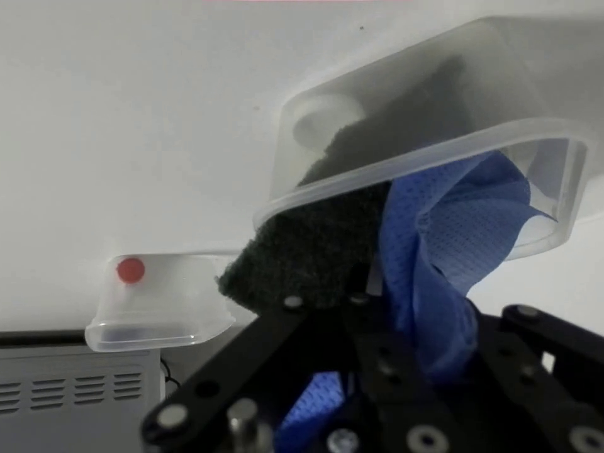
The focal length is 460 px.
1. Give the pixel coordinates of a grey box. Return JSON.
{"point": [68, 391]}
